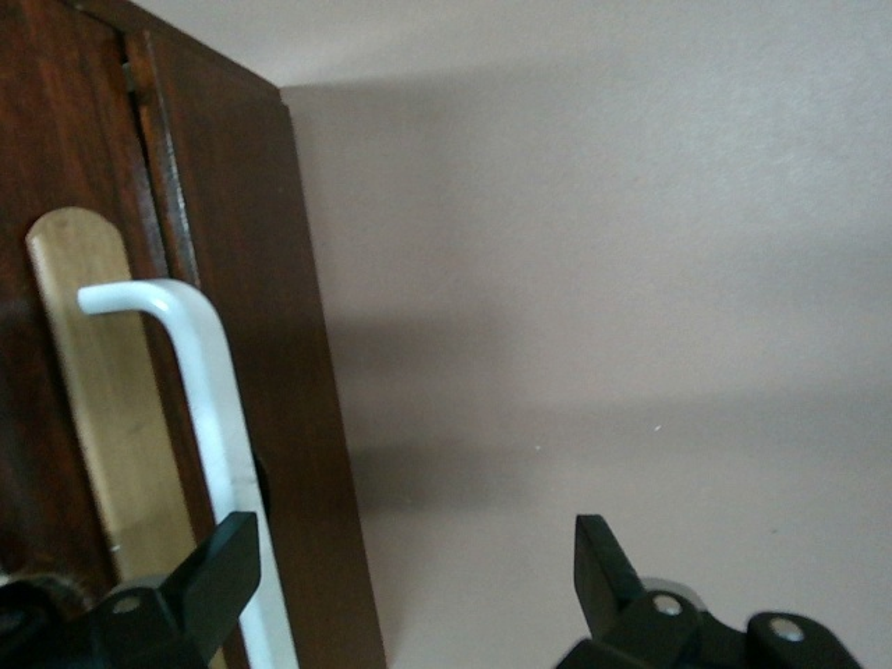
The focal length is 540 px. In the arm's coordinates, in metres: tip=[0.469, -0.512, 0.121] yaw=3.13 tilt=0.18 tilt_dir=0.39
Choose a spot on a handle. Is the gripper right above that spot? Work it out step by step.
Handle: at (209, 404)
Going straight down, the gripper lands at: (472, 416)
Gap right in the image ≈ -0.048 m
Gap up in the image ≈ 0.050 m
Image right, in the arm's axes = (cos(yaw), sin(yaw)) = (cos(3.13), sin(3.13)) = (-1.000, 0.012)
Image up, in the arm's axes = (-sin(yaw), cos(yaw)) = (-0.012, -1.000)
Move = gap right · image right + gap up · image up = -0.048 · (-1.000, 0.012) + 0.050 · (-0.012, -1.000) = (0.047, -0.051) m
Target = tip + move = (0.469, -0.512) + (0.047, -0.051) = (0.516, -0.563) m
Length of the move = √(0.047² + (-0.051)²) = 0.069 m
Lined up (within 0.02 m)? 0.069 ≥ 0.02, so no
